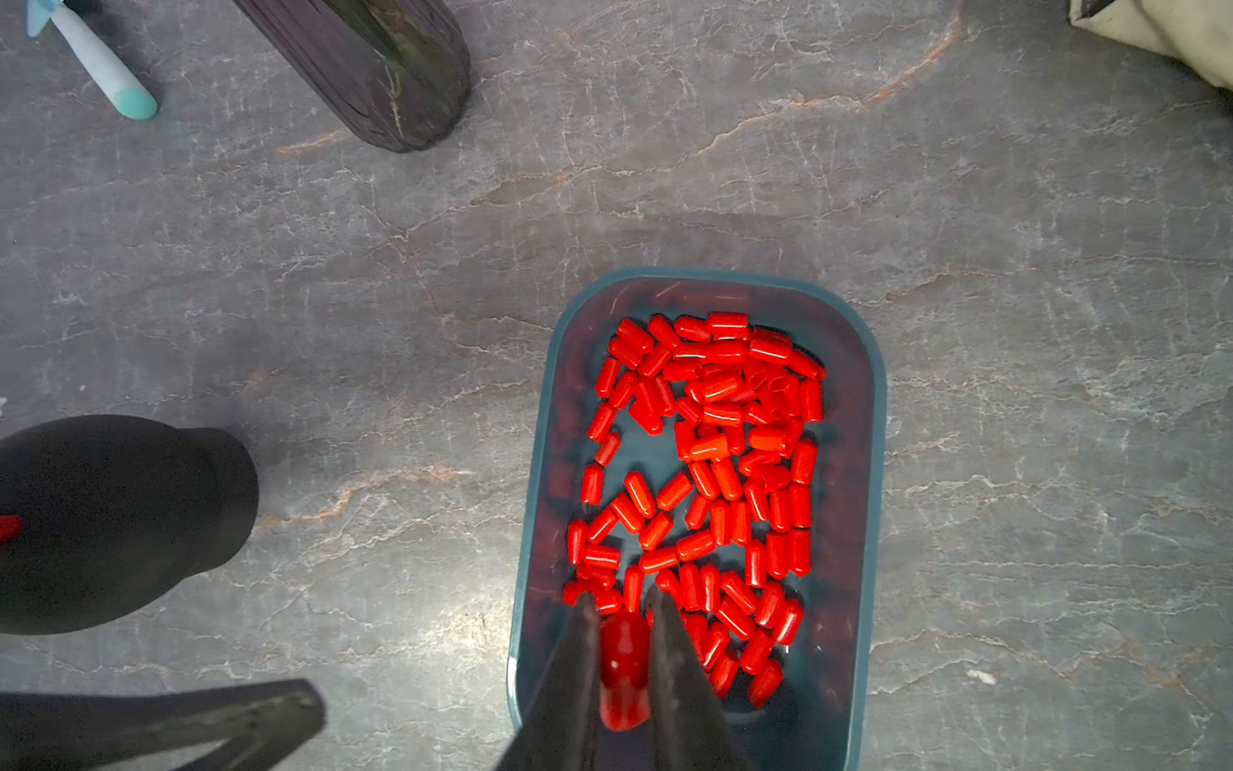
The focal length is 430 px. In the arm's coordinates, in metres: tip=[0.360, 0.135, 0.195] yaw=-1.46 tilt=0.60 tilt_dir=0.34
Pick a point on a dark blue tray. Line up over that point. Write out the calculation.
Dark blue tray: pixel (794, 734)
Going straight down, the gripper lands at: (622, 621)
Offset right in the picture ≈ 0.070 m
Offset up in the picture ≈ -0.111 m
Picture right, in the arm's axes = (cos(yaw), sin(yaw)) = (cos(-1.46), sin(-1.46)) = (0.111, -0.994)
Picture up, in the arm's axes = (-sin(yaw), cos(yaw)) = (0.994, 0.111)
Move = offset right × picture right + offset up × picture up = 0.070 × (0.111, -0.994) + (-0.111) × (0.994, 0.111) = (-0.103, -0.082) m
Goal = tip + move = (0.360, 0.135) + (-0.103, -0.082) = (0.257, 0.053) m
Distance to move = √((-0.103)² + (-0.082)²) = 0.132 m
Lined up before the move (within 0.02 m)? 0.132 ≥ 0.02, so no
